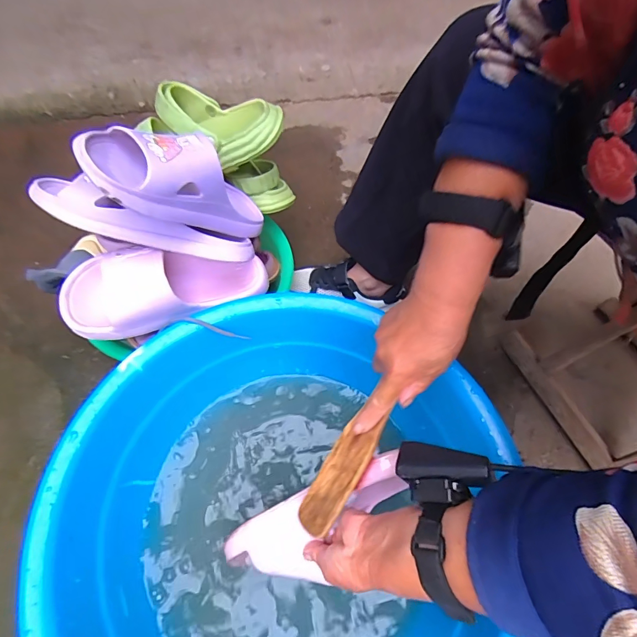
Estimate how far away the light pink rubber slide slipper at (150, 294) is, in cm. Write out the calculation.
Edge pixels: (58, 306), (264, 265)
True span across the line of sight ≈ 27.2 cm
Apparent span = √((264 − 58)² + (306 − 265)²) = 210 px
Focal length ≈ 400 px
Distance = focal length × true span ÷ apparent span = 400 × 27.2 ÷ 210 = 51.8 cm
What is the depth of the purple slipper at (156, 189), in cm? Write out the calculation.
Edge pixels: (74, 157), (251, 200)
True span across the line of sight ≈ 20.8 cm
Apparent span = √((251 − 74)² + (200 − 157)²) = 182 px
Distance = focal length × true span ÷ apparent span = 400 × 20.8 ÷ 182 = 45.7 cm
